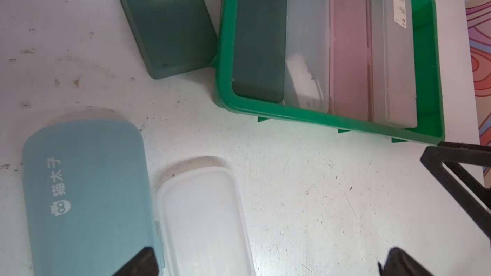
(1) Measure how far the pink case at column 349, row 82 is from the gripper's fingertips.
[A] 17.0 cm
[B] 27.9 cm
Solution: B
(2) left or right for the blue case at column 91, row 225
[A] right
[B] left
Solution: B
(3) Does the TCP fall short of the blue case at column 91, row 225 after 5 cm along its heading?
[A] Yes
[B] No
Solution: A
